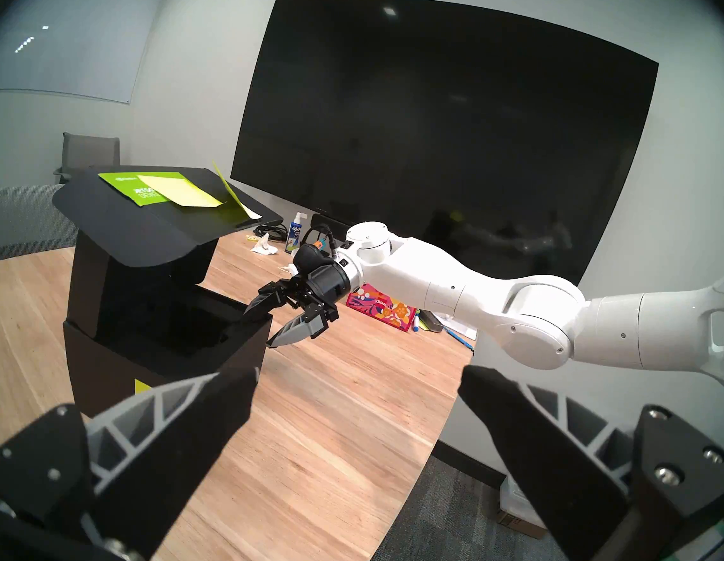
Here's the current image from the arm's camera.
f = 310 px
Is the red floral tissue box located at (381, 306) nearer than 0.73 meters to the camera or not?
A: Yes
B: No
B
Say the depth of the surface at (616, 207).
A: 0.988 meters
B: 0.478 meters
C: 0.687 meters
D: 1.420 meters
A
The surface at (198, 408) or the surface at (264, 178): which one is nearer the camera?
A: the surface at (264, 178)
B: the surface at (198, 408)
B
